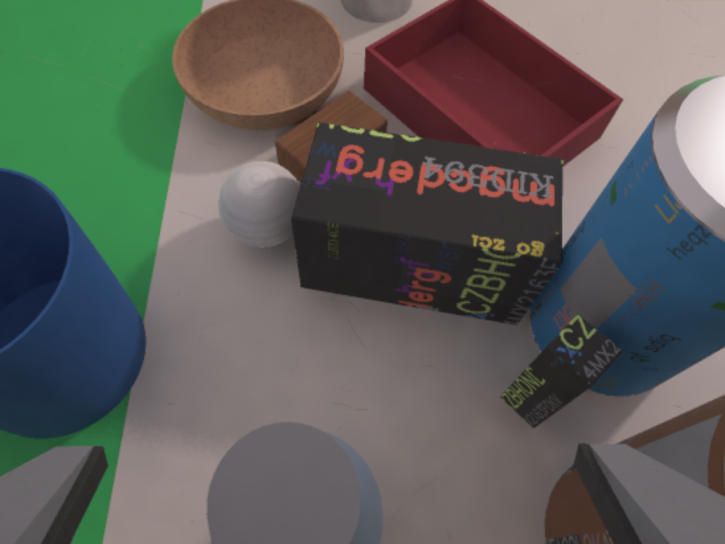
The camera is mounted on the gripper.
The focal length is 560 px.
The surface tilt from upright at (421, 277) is 0°.
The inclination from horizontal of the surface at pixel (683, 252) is 90°.
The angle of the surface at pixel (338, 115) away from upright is 90°.
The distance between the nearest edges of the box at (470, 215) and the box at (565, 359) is 0.8 inches.
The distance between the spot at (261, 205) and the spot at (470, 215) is 3.5 inches.
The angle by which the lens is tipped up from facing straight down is 28°.
